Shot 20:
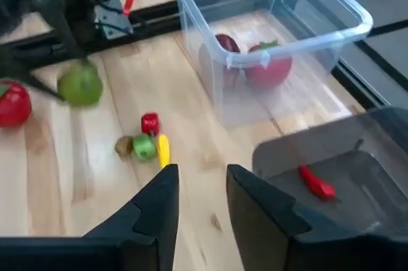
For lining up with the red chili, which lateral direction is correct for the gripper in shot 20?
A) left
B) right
B) right
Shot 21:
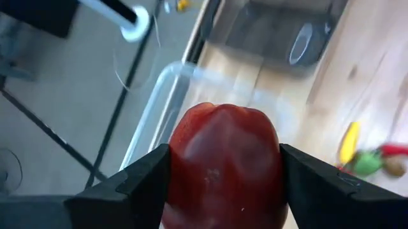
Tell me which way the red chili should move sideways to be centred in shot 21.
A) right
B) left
B) left
